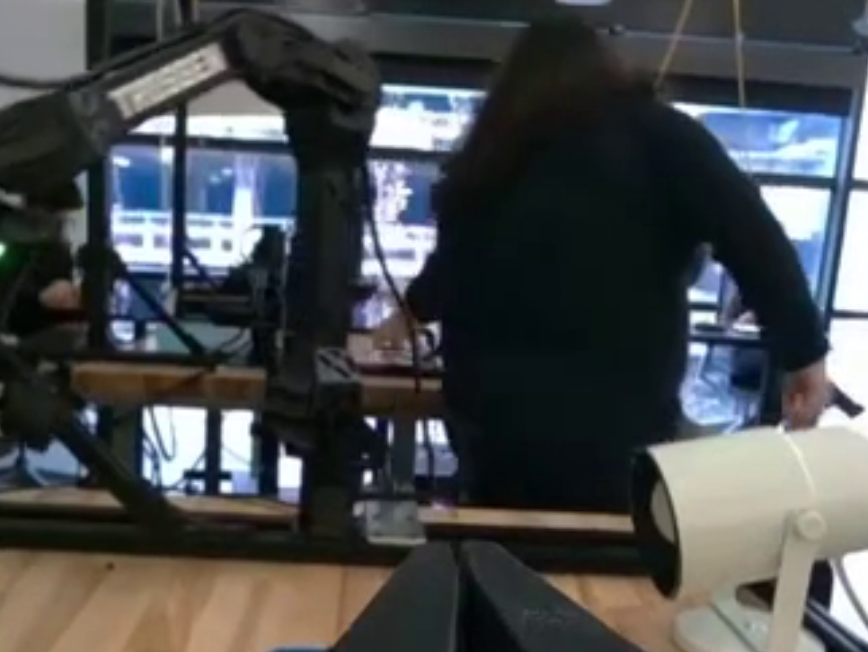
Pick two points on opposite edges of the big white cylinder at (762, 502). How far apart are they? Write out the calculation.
Real size ≈ 9.5 cm
Endpoints: (751, 433), (774, 574)
Apparent size = √((774 − 751)² + (574 − 433)²) = 143 px
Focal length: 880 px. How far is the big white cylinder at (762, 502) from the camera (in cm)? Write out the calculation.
Distance from the camera = focal length × real size / apparent size = 880 × 9.5 / 143 = 58.5 cm
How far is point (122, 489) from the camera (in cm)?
74.3
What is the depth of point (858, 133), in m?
4.14
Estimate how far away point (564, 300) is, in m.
1.10
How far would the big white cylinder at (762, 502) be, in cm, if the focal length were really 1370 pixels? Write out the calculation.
Distance from the camera = focal length × real size / apparent size = 1370 × 9.5 / 143 = 91.0 cm
